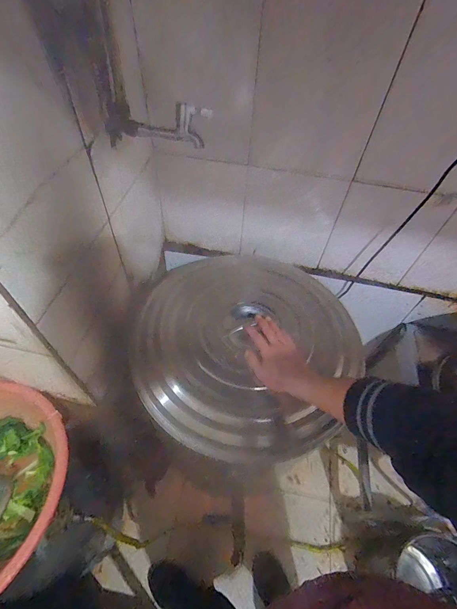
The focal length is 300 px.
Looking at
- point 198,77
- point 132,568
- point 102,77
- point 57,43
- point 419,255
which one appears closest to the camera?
point 57,43

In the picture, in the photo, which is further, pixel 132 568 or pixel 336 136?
pixel 132 568

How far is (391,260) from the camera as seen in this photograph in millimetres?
893

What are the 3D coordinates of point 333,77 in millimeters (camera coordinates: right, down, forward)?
(214, -465, 607)

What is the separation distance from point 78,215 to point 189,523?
3.863ft

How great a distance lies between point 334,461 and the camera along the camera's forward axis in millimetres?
1255

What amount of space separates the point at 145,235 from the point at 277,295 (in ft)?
1.25

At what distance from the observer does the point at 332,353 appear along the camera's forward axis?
0.67 m

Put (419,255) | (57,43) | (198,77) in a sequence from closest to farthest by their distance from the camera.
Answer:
(57,43) < (198,77) < (419,255)

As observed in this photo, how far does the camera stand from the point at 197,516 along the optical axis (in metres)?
1.14

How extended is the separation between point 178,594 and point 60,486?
82.5cm

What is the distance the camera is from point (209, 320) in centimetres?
68.2

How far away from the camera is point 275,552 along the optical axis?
1.08 m

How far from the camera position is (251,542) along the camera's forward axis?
1.08 meters

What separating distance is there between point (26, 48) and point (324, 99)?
1.826 feet

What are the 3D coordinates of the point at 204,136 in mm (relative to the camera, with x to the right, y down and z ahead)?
(-54, -388, 682)

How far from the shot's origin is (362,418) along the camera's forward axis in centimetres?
39.2

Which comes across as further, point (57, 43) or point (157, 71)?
point (157, 71)

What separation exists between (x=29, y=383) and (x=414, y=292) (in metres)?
1.01

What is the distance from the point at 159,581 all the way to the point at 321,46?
159.7cm

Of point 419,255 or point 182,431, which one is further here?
point 419,255

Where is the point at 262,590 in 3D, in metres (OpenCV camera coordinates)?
(0.117, 0.976, 1.012)

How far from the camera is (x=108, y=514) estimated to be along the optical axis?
108.1 centimetres
